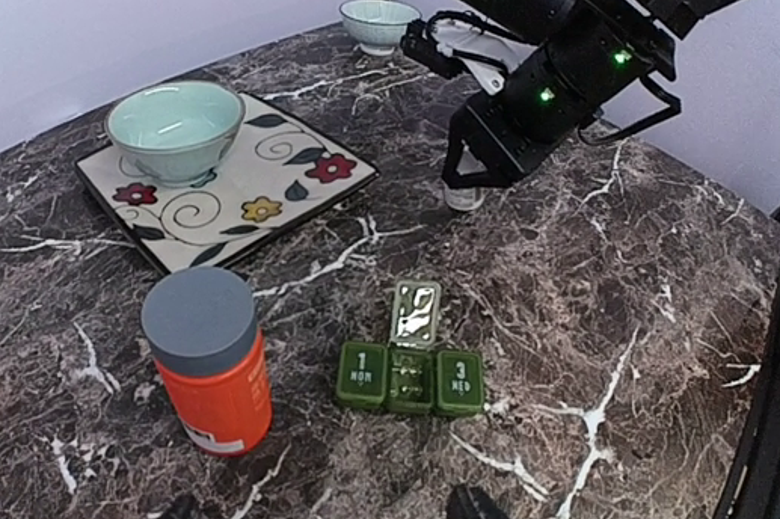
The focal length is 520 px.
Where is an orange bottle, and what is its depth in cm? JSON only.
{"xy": [199, 322], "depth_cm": 21.5}
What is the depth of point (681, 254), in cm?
40.7
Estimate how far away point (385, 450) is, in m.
0.283
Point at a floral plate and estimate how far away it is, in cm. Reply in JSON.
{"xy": [282, 172], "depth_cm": 45.9}
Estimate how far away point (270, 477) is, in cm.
26.9
